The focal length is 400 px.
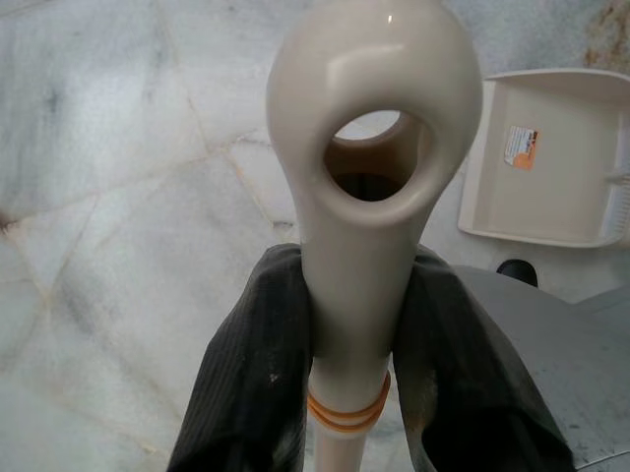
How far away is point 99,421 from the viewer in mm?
674

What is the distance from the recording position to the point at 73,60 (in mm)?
639

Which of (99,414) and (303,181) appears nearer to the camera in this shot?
(303,181)

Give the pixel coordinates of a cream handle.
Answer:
(369, 127)

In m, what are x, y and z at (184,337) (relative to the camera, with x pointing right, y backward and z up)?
(-0.225, -0.665, -0.167)

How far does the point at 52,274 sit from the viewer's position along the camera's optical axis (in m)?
0.664

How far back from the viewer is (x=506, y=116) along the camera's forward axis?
0.627 metres

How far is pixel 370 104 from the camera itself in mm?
61

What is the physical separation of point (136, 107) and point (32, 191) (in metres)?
0.221

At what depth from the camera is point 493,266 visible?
25.03 inches

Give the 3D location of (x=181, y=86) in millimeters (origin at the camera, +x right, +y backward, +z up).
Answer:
(-222, -640, 243)

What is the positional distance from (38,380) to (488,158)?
0.823 metres

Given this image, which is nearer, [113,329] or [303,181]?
[303,181]

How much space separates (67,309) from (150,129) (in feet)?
1.085

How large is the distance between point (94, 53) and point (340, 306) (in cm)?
73.9

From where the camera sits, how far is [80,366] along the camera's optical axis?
26.40 inches

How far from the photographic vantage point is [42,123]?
64.6cm

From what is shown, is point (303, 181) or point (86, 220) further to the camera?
point (86, 220)
